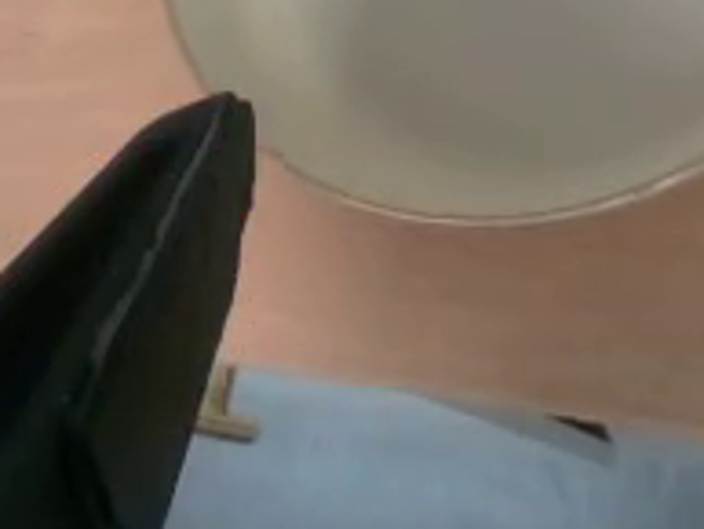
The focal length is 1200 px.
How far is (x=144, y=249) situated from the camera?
0.321 feet

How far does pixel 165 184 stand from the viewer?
105mm

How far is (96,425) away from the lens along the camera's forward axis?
0.087 metres

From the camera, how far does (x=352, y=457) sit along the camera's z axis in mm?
990
